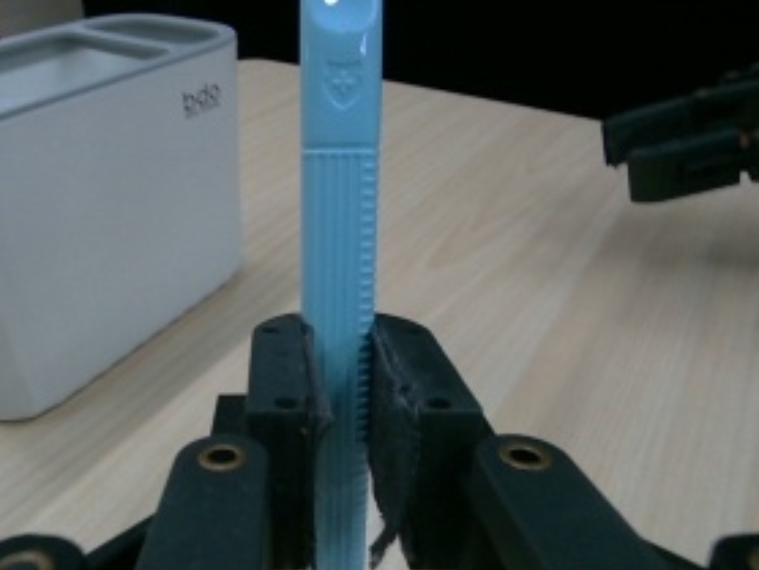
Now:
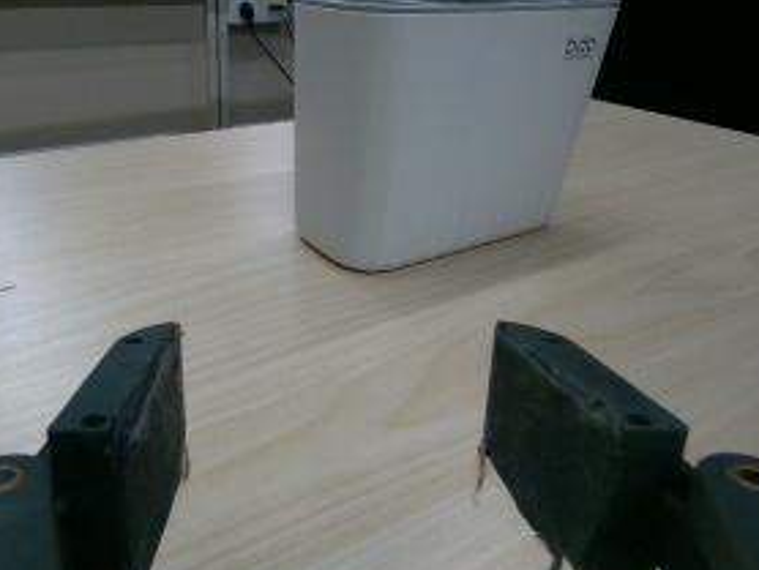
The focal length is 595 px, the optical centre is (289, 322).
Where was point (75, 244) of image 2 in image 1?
out of view
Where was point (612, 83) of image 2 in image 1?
hidden
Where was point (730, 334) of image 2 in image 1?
hidden
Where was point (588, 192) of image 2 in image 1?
[283, 206]
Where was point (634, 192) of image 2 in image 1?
hidden
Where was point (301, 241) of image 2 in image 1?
out of view
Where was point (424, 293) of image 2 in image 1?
[99, 431]
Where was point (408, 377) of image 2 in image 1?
out of view
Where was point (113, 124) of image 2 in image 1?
out of view
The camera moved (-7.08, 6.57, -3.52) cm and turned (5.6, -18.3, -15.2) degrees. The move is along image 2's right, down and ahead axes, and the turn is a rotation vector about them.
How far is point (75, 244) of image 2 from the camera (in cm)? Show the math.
Match in image 1: out of view, so can't triangulate
Estimated depth ≈ 29.6 cm
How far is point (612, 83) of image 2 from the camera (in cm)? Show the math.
Match in image 1: hidden, so can't triangulate
Estimated depth ≈ 90.8 cm
